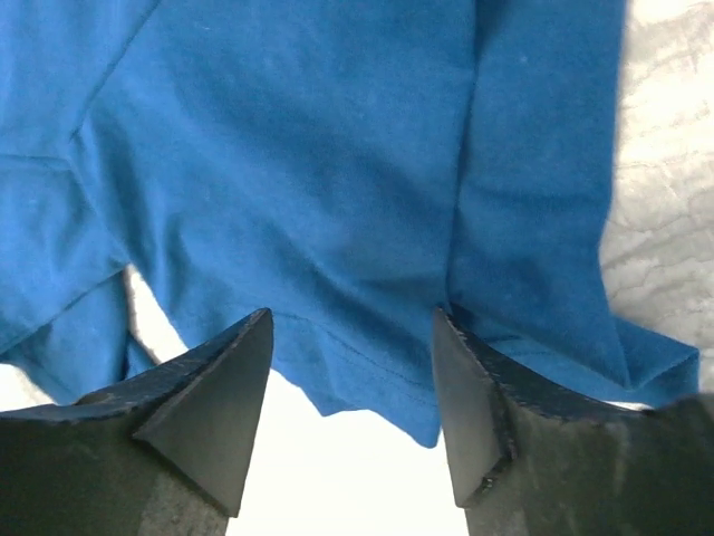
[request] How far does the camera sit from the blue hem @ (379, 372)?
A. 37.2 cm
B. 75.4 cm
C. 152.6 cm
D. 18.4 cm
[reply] D.
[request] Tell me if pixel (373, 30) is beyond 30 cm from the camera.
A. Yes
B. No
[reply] B.
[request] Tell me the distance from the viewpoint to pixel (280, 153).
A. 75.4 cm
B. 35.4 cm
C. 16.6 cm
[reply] C.
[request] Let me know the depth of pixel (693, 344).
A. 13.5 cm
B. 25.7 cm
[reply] A.
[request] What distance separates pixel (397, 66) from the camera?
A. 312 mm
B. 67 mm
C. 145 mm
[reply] C.
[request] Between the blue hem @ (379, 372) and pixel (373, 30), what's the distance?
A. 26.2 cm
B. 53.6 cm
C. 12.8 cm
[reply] C.
